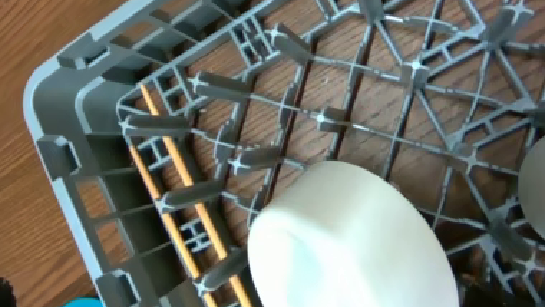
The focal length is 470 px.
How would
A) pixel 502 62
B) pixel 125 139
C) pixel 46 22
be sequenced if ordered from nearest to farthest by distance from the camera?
pixel 502 62 < pixel 125 139 < pixel 46 22

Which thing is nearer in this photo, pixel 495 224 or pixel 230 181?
pixel 495 224

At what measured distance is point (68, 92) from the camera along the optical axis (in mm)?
306

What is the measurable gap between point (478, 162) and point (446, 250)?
2.29 inches

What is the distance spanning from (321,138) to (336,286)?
134mm

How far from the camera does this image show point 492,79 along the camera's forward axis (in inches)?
11.60

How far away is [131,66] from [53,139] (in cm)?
7.7

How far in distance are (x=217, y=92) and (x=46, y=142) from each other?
0.113m

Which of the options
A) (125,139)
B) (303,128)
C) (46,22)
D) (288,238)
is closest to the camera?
(288,238)

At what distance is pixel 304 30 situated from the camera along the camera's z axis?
32.6 cm

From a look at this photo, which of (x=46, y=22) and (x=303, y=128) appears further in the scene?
(x=46, y=22)

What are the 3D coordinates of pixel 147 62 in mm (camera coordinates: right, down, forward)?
(-93, -68, 337)

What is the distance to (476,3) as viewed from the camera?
11.61 inches

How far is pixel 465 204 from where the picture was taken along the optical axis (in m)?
0.303

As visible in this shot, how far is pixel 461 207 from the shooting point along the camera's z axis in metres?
0.303

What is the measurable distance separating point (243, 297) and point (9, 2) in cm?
33.9

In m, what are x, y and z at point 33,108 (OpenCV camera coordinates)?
(-0.151, -0.029, 0.282)

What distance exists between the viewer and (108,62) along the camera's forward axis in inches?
11.83

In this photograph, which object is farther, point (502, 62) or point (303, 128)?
point (303, 128)

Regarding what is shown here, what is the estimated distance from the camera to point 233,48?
1.110 feet

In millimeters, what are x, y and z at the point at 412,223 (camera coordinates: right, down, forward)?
(64, 32, 221)

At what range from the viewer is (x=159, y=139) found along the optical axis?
0.350 meters

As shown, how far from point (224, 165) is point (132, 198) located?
0.245 ft
